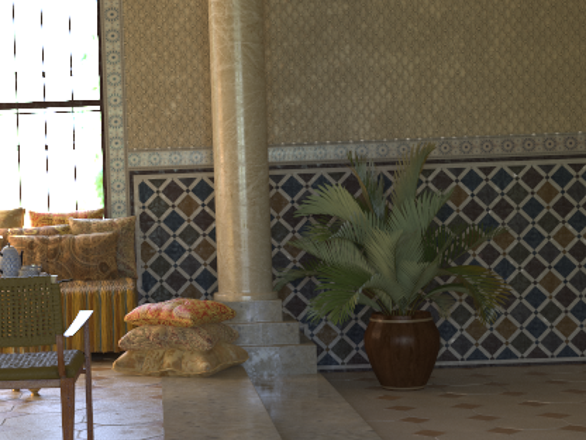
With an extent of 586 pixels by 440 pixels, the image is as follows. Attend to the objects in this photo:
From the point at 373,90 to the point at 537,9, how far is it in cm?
199

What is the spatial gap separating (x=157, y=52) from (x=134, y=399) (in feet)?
16.1

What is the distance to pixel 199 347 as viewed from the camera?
37.2ft

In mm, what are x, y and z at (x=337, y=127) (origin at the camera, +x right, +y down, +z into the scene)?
(476, -1016, 13947)

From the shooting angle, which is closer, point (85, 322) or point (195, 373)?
point (85, 322)

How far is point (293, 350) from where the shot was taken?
1264cm

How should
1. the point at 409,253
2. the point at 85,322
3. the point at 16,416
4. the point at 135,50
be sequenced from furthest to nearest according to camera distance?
the point at 135,50
the point at 409,253
the point at 16,416
the point at 85,322

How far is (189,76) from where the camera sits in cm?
1375

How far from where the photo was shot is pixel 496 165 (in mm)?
14144

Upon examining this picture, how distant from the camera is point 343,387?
12.9m

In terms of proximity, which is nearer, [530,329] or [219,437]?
[219,437]

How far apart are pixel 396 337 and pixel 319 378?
86 centimetres

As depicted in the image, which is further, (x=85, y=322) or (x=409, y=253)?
(x=409, y=253)

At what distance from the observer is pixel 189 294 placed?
45.3 feet

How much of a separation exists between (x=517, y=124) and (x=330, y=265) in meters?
2.75

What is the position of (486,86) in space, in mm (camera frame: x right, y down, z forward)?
(2101, -1461, 14122)

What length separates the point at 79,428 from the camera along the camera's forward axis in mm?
8877

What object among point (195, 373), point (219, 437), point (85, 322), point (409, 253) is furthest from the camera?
point (409, 253)

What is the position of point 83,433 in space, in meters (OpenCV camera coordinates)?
(-1.47, 1.51, 8.67)

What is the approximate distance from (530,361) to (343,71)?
3813 millimetres

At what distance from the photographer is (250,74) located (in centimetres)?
1292

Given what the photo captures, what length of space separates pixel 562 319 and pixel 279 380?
3.70 m

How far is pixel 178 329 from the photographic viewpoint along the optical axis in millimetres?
11416
